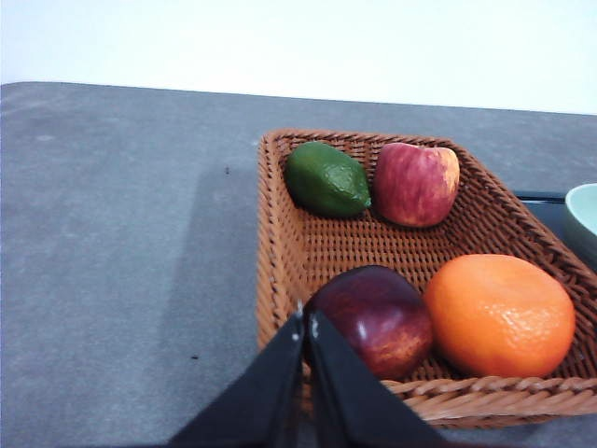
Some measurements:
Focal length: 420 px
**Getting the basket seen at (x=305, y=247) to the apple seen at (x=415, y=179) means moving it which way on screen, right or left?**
right

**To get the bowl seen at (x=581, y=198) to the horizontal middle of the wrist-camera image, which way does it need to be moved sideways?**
left

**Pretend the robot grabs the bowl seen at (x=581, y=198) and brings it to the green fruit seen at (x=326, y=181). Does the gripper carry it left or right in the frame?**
left

